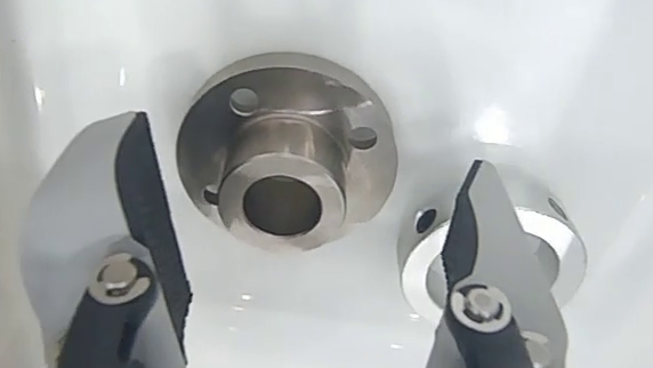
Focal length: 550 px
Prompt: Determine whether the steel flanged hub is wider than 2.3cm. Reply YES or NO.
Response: YES

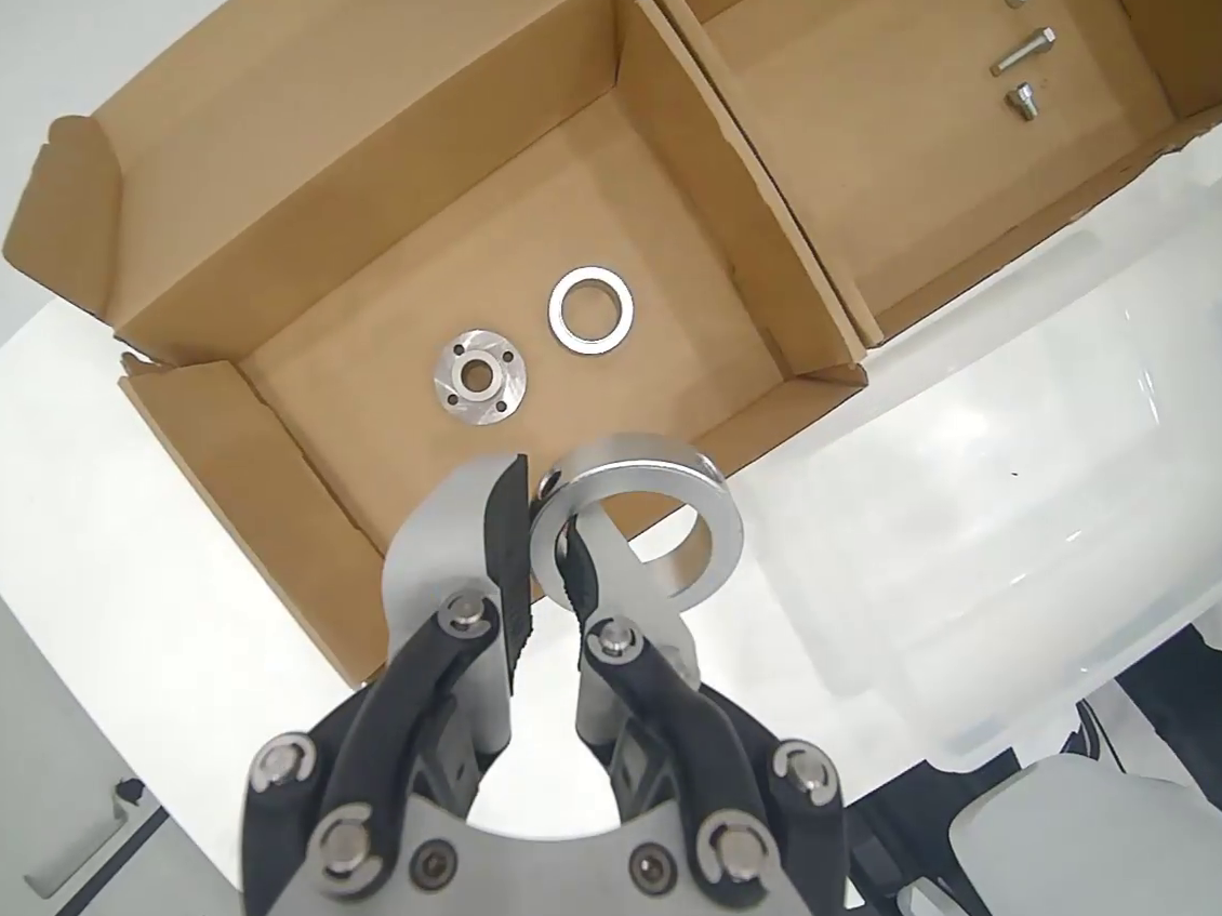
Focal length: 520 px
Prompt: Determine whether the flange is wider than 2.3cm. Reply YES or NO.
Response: YES

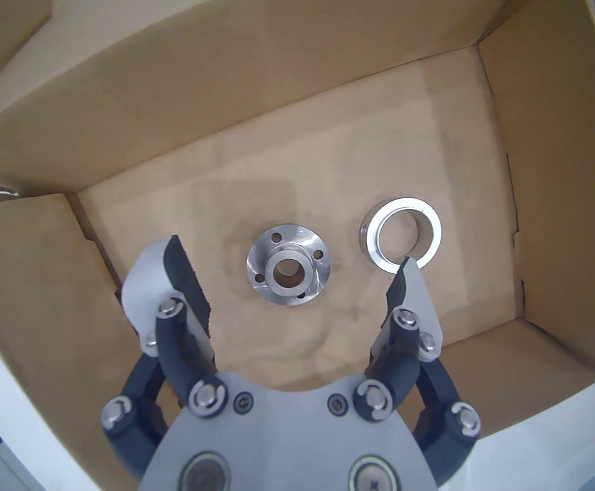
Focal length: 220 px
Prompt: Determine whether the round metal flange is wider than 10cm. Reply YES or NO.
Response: NO

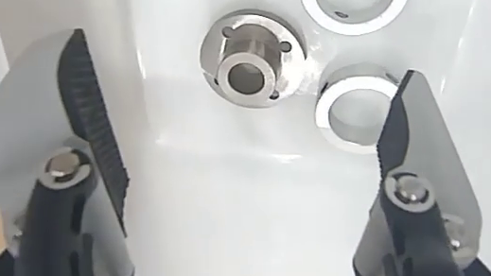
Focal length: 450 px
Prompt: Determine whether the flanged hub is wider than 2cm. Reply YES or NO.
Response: YES

